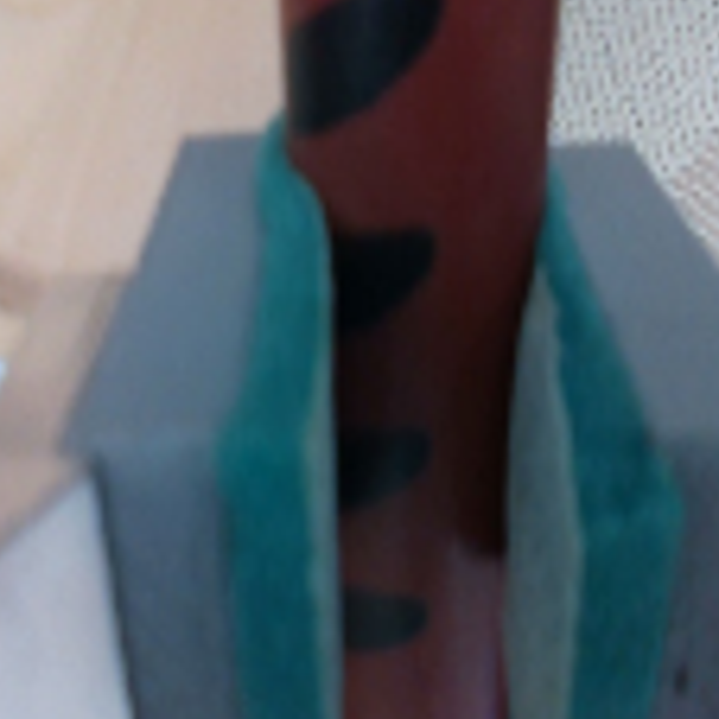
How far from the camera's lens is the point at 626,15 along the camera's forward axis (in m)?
0.159

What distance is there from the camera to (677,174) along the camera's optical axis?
17.2cm

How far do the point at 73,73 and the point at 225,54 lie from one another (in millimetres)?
30

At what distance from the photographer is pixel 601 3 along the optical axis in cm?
15.8

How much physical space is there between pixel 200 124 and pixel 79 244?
1.30 inches

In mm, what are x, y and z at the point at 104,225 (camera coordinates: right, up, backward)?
(-53, 21, -162)

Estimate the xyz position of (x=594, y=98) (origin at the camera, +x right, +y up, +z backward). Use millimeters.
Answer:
(49, 41, -165)

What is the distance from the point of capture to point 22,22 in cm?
14.9

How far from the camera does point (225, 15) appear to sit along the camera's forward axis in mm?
149

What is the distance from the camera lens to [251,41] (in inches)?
5.91

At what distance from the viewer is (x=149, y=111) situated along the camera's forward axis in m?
0.155

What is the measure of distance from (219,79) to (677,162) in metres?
0.098

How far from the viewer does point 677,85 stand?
16.4 centimetres

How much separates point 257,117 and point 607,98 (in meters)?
0.073

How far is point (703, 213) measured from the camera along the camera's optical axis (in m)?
0.175

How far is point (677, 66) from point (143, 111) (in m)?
0.109

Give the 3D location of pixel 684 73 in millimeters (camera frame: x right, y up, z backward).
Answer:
(67, 44, -163)
